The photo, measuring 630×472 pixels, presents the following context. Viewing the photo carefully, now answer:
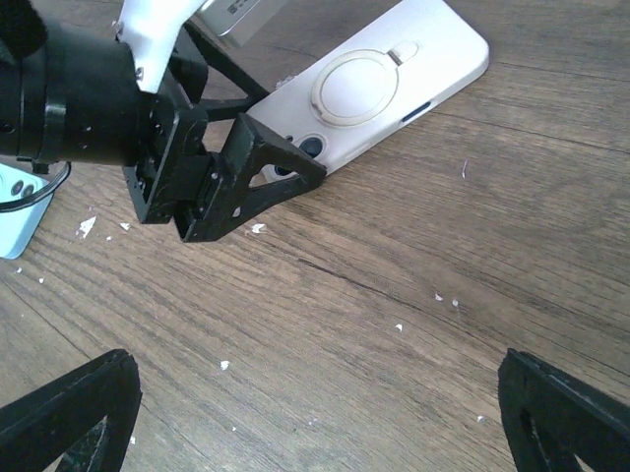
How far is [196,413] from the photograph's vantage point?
0.735ft

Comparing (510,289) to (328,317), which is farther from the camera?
(328,317)

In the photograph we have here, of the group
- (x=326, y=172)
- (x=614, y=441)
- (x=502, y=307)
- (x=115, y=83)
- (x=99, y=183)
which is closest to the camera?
(x=614, y=441)

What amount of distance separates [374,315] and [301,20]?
0.757 feet

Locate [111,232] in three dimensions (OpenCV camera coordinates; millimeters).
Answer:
(-157, -3, 298)

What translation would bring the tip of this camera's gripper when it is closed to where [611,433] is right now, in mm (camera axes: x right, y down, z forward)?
(45, -4, -35)

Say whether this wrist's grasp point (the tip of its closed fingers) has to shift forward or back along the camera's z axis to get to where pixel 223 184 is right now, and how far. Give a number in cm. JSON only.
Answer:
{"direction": "forward", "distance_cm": 8.2}

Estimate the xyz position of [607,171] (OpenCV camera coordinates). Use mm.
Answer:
(143, -31, 184)

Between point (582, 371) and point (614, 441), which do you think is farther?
point (582, 371)

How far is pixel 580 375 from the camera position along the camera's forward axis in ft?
0.536

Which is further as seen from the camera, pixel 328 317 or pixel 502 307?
pixel 328 317

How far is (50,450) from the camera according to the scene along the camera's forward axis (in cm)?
6.5

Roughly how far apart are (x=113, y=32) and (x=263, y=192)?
0.306 m

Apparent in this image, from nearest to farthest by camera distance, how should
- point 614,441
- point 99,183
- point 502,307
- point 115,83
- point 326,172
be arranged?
point 614,441
point 115,83
point 502,307
point 326,172
point 99,183

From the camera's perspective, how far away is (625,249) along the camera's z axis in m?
0.171

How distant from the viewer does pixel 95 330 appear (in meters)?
0.273

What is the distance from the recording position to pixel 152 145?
0.171 m

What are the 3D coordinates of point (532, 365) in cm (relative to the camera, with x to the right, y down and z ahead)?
(4.7, 2.8, 8.1)

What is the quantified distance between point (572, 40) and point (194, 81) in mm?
205

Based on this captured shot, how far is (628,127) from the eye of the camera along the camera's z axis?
0.187m

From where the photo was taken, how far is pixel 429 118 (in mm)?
228

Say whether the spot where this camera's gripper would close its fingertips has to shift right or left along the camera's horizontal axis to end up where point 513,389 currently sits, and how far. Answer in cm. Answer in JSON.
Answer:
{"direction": "right", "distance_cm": 4.5}

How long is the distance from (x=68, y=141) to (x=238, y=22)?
0.282 feet

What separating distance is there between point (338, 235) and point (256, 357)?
0.279ft

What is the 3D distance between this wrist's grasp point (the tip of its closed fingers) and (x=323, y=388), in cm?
11.6

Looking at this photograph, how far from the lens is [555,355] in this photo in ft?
0.554

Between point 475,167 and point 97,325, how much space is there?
10.68 inches
